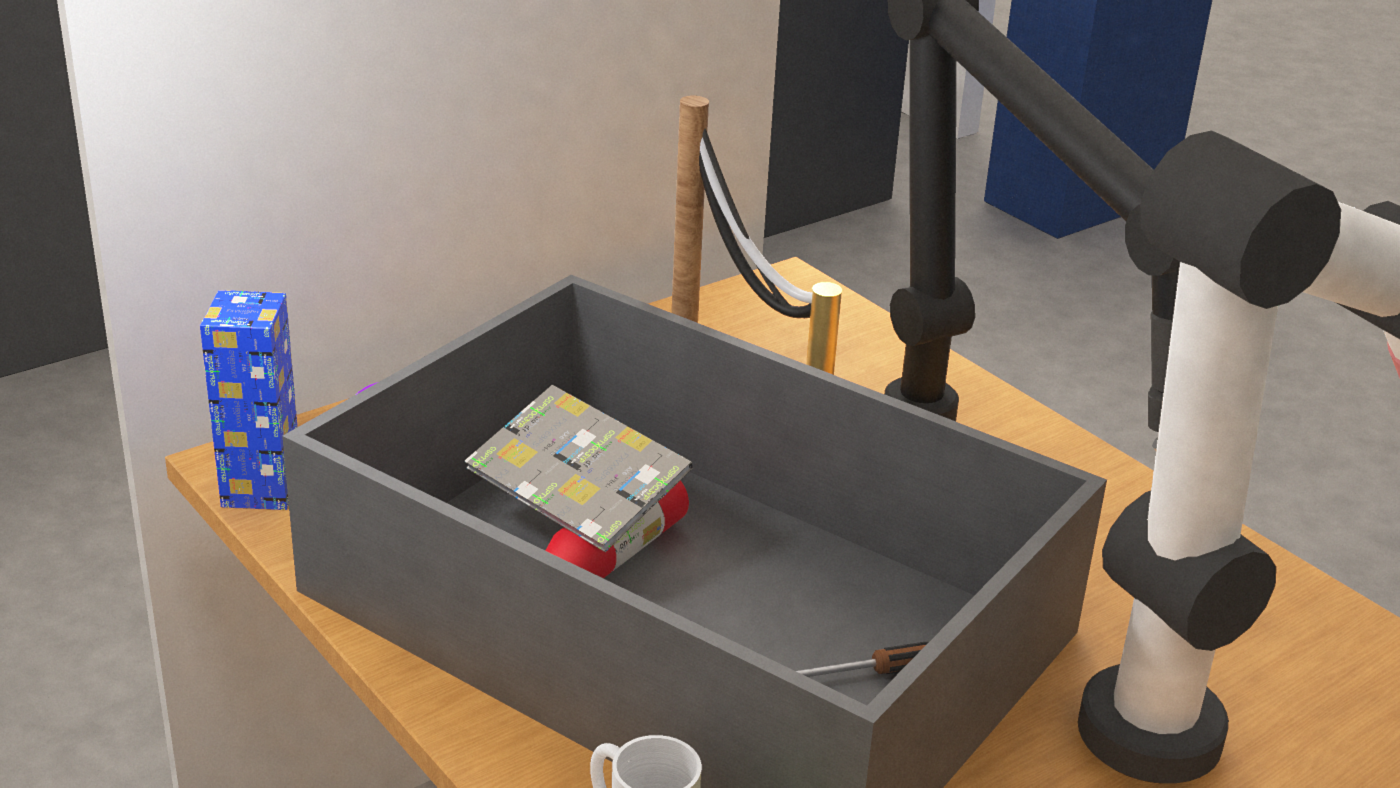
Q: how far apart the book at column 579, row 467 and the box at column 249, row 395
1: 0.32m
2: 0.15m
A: 1
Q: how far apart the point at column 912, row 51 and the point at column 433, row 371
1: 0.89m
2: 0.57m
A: 2
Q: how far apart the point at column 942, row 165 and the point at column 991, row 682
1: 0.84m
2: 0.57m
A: 2
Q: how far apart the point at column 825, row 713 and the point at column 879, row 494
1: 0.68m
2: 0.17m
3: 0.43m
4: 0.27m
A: 3
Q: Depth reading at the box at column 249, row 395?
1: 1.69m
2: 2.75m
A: 1
